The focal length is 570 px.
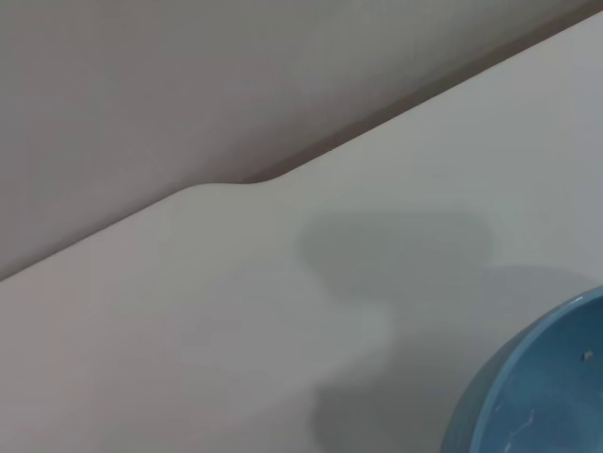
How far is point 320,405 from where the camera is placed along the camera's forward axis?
299 millimetres

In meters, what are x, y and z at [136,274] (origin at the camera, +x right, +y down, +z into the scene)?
(-0.098, 0.028, 0.356)

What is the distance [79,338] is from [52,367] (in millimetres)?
22

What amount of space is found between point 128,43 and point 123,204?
0.417 feet

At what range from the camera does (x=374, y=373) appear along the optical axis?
0.986ft

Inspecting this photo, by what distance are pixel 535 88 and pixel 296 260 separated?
18.1 cm

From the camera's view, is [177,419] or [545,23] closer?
[177,419]

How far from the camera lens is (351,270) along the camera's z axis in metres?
0.33

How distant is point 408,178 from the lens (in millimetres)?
346

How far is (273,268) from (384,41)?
0.511 ft

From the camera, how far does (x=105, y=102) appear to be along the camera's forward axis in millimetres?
299

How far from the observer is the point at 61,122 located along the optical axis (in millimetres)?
297

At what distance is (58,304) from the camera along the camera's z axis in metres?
0.36

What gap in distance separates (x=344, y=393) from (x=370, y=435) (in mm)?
24

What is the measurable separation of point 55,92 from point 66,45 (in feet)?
0.09

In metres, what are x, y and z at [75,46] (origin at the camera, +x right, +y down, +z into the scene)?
(-0.100, -0.083, 0.265)

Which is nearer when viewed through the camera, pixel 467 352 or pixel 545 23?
pixel 467 352

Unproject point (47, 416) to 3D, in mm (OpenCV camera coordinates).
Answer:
(-140, 106, 328)

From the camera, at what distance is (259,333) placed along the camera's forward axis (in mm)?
323

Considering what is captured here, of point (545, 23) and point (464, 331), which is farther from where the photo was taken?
point (545, 23)

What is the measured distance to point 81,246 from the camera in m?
0.37
